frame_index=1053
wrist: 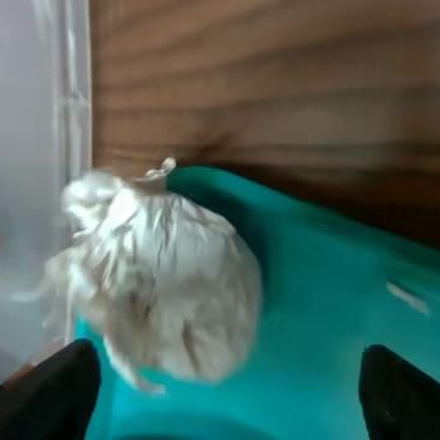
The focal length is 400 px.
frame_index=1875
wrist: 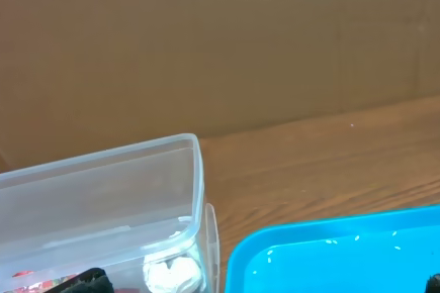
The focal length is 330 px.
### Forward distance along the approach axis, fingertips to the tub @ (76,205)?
253 mm

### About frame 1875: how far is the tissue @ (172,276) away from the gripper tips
216 mm

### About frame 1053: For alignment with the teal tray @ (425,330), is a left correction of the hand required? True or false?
False

